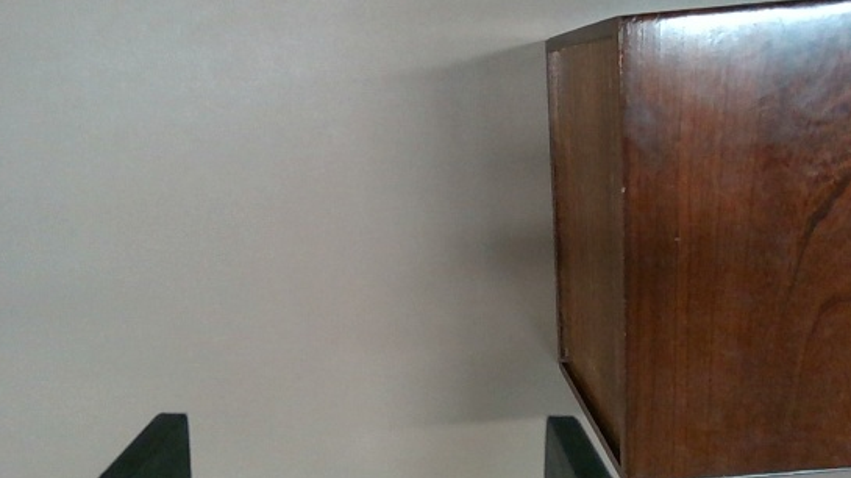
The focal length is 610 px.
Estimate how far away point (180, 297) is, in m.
0.65
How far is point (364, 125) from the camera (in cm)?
61.3
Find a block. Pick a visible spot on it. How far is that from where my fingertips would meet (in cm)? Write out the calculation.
Where the fingertips would meet: pixel (366, 448), depth ≈ 16.4 cm
Block: pixel (728, 138), depth ≈ 40.2 cm
Forward = object depth − fingertip depth = 40.2 − 16.4 = 23.8 cm
Right of the fingertips ≈ 22.7 cm
Down from the fingertips ≈ -11.6 cm
Total distance = √(forward² + right² + down²) = √(23.8² + 22.7² + (-11.6)²) = 34.9 cm
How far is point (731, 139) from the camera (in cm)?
40.3
